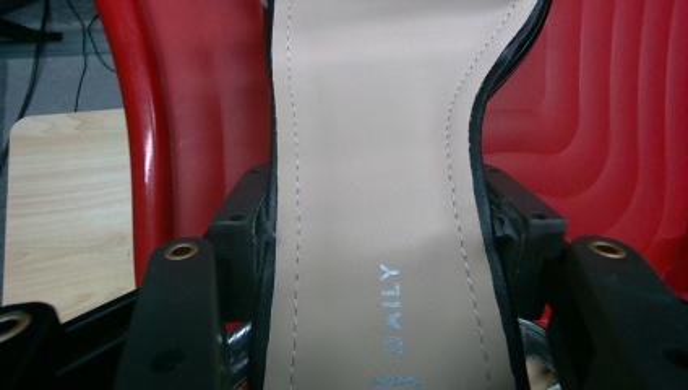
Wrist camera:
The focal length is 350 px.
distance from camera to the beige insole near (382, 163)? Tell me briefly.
Close to 8.6 cm.
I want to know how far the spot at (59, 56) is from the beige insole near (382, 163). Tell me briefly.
150.0 cm
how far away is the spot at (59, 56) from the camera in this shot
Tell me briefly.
Its depth is about 115.5 cm.
